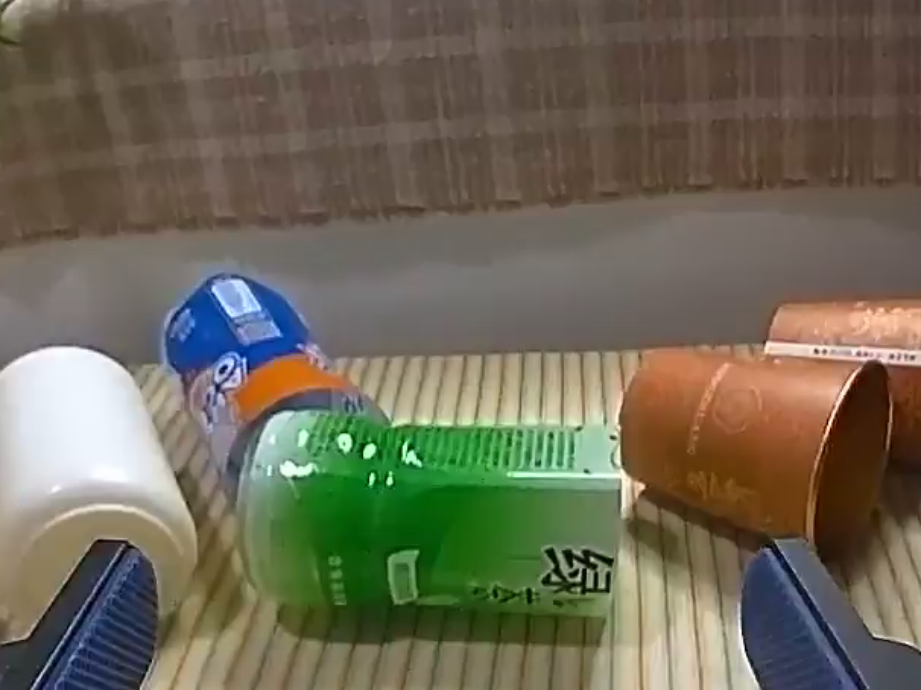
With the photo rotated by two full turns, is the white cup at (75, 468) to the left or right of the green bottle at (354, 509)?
Left.
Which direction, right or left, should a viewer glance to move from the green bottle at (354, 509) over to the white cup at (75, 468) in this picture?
Left.
